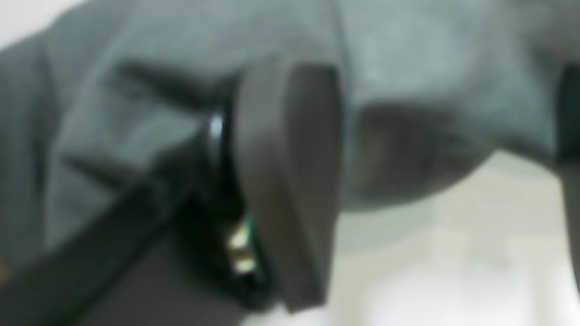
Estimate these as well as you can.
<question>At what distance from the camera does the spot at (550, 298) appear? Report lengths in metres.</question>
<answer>around 0.160 metres</answer>
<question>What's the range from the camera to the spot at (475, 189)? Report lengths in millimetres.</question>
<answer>around 167 millimetres</answer>
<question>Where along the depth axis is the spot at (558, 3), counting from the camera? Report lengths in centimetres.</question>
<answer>around 12.6 centimetres</answer>
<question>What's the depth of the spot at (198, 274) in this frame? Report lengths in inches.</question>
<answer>around 3.5 inches</answer>
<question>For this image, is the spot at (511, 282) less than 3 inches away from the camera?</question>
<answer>no</answer>
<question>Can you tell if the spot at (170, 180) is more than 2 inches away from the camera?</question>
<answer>yes</answer>
